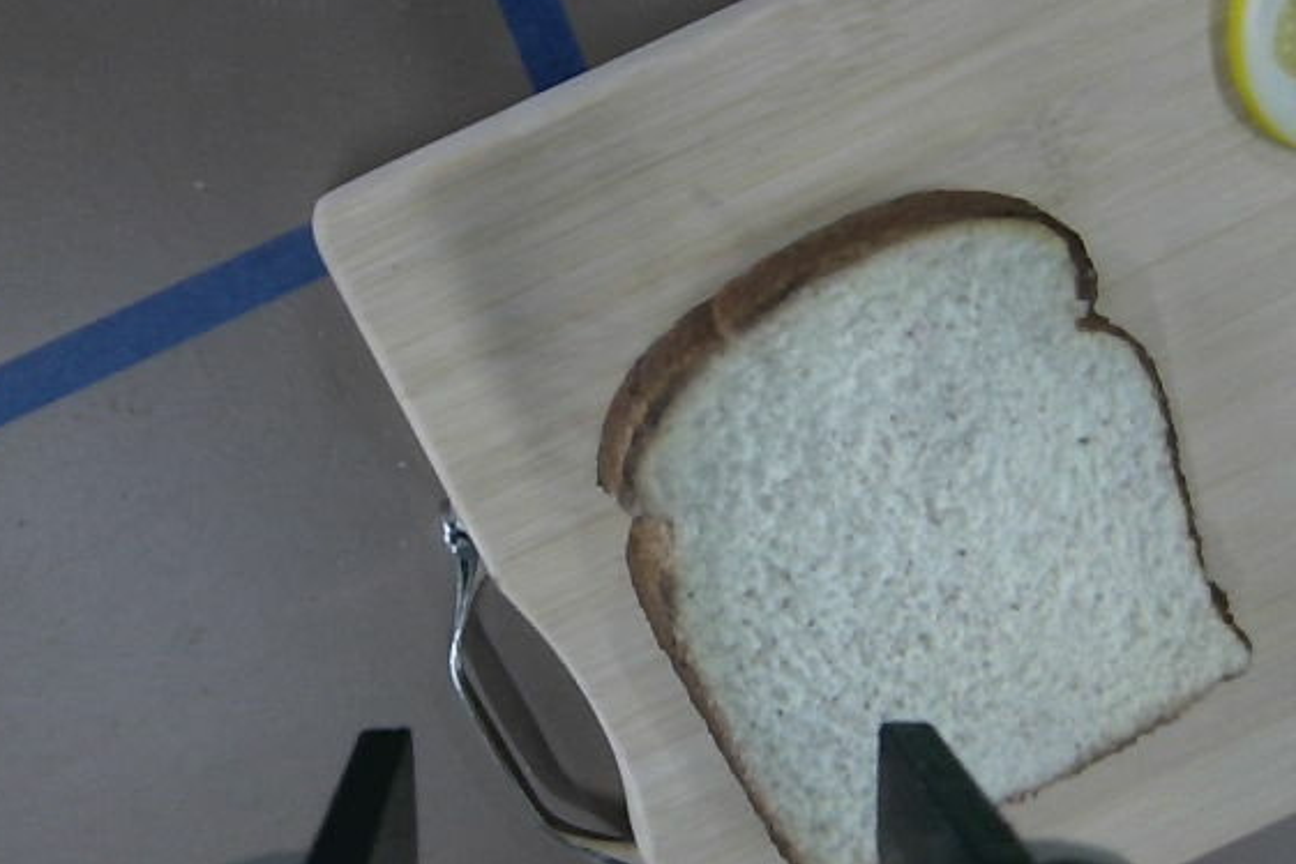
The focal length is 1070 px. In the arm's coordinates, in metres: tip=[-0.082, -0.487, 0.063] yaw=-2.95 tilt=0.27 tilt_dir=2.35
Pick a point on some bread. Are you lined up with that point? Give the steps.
Bread: pixel (893, 473)
Going straight down, the gripper lands at: (582, 597)
Error right in the picture ≈ 0.055 m
Error up in the picture ≈ 0.027 m
Picture right, in the arm's axes = (cos(yaw), sin(yaw)) = (cos(-2.95), sin(-2.95)) = (-0.982, -0.190)
Picture up, in the arm's axes = (-sin(yaw), cos(yaw)) = (0.190, -0.982)
Move = error right · picture right + error up · picture up = 0.055 · (-0.982, -0.190) + 0.027 · (0.190, -0.982) = (-0.049, -0.037) m
New position = tip + move = (-0.082, -0.487) + (-0.049, -0.037) = (-0.131, -0.524) m
Length of the move = √((-0.049)² + (-0.037)²) = 0.061 m
Lined up (within 0.02 m)? 0.061 ≥ 0.02, so no
